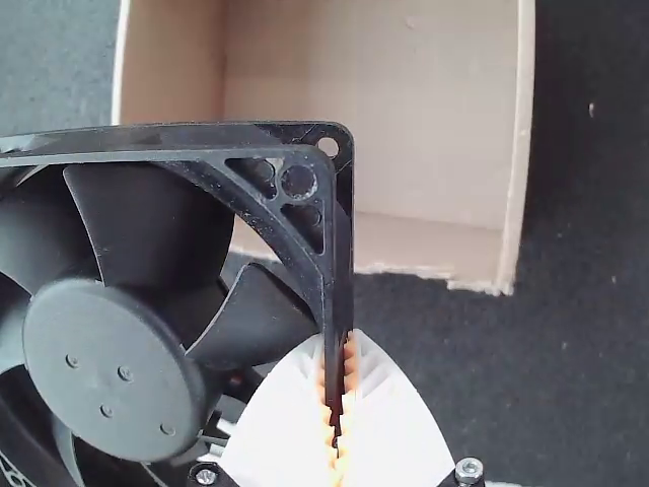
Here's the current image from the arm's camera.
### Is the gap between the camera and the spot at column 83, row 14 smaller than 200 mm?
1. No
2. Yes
1.

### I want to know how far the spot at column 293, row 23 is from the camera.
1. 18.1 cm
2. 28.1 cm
2.

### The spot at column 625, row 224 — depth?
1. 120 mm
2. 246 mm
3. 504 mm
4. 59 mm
2.

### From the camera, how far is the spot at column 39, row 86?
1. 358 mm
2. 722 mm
1.

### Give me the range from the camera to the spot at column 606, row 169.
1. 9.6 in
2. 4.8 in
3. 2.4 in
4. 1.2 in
1.

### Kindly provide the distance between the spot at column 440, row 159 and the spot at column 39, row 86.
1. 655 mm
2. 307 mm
2.

